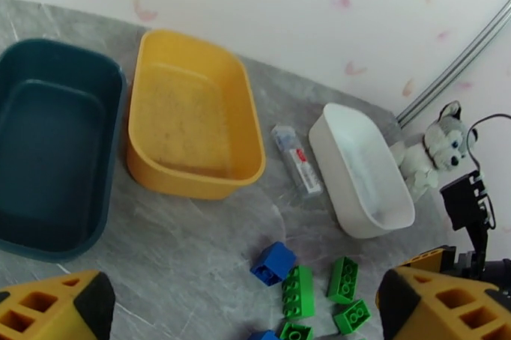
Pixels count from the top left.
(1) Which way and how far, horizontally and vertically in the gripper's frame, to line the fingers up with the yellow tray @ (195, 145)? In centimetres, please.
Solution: You'd move 7.0 centimetres left and 11.7 centimetres down.
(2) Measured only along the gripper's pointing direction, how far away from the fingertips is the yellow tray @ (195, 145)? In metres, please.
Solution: Roughly 0.303 metres.
